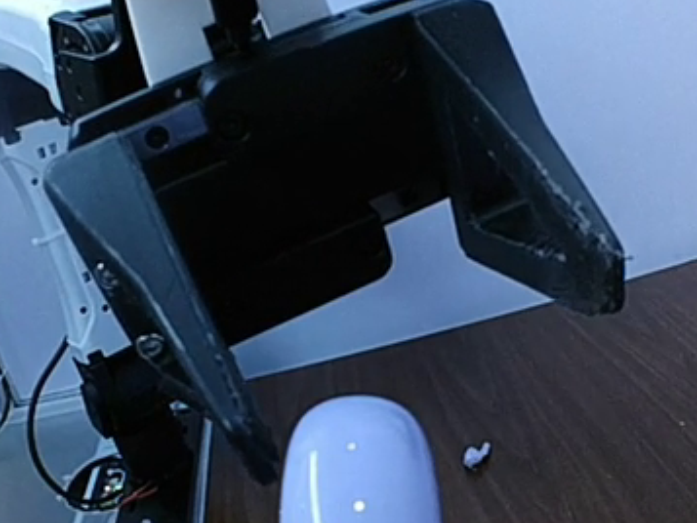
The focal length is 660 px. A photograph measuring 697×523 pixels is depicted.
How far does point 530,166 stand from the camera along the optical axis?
11.8 centimetres

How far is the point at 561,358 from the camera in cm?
64.2

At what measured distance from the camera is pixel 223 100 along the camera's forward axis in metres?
0.142

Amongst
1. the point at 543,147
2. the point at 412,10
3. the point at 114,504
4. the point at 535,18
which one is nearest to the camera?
the point at 543,147

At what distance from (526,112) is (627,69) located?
718 millimetres

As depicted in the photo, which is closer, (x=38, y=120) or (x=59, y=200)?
(x=59, y=200)

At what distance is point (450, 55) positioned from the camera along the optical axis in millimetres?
137

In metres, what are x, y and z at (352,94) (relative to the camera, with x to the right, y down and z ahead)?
(0.001, -0.039, 0.154)

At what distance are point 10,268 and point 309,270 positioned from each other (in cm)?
67.6

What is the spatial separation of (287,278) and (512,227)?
0.058 metres

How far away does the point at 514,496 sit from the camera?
478mm

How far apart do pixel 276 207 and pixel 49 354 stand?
0.707m

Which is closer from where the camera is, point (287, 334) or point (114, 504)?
point (114, 504)

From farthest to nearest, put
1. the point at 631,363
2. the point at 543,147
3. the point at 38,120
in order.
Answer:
the point at 631,363
the point at 38,120
the point at 543,147

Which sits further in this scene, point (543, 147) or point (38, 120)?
point (38, 120)

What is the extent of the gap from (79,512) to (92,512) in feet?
0.058

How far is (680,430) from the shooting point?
1.622 feet

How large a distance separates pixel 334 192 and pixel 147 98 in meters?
0.053

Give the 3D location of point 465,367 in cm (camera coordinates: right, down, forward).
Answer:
(12.1, 11.0, 67.1)

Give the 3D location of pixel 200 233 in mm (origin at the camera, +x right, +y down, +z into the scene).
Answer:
(-36, -7, 159)

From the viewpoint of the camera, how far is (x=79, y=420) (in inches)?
28.28

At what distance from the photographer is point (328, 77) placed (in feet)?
0.488

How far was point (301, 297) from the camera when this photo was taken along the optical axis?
0.173 metres
